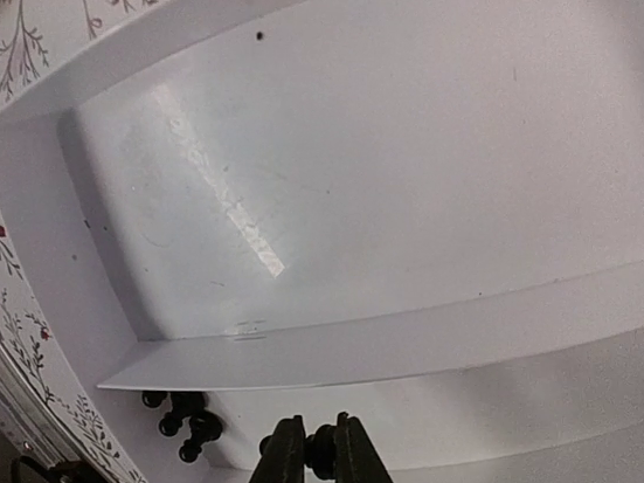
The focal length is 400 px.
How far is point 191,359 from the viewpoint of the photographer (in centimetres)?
13.2

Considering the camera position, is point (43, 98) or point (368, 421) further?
point (368, 421)

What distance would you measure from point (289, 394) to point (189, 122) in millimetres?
105

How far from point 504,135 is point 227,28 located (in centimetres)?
8.5

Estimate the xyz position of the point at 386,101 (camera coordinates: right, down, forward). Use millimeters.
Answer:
(18, -38, 102)

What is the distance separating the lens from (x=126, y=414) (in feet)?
0.452

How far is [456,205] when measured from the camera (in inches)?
4.26

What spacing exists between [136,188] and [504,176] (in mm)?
119

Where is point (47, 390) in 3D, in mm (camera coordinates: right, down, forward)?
(-172, 95, 198)

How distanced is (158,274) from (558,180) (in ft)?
0.450

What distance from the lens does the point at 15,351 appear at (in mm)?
193

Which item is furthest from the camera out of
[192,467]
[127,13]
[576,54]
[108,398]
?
[192,467]

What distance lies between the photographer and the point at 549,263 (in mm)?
107

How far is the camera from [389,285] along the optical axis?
0.121 m

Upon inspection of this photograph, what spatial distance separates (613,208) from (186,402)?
0.173 m

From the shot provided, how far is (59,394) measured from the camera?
19.6cm

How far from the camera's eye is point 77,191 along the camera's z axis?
135 mm

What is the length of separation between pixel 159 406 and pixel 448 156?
0.150 m

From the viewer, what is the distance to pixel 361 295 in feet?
0.408

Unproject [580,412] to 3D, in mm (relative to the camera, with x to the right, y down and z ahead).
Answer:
(100, 67, 123)

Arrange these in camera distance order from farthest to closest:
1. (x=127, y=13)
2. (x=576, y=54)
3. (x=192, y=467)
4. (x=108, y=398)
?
(x=192, y=467) > (x=108, y=398) > (x=127, y=13) > (x=576, y=54)

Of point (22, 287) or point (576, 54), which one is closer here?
point (576, 54)

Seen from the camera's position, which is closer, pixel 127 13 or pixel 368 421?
pixel 127 13
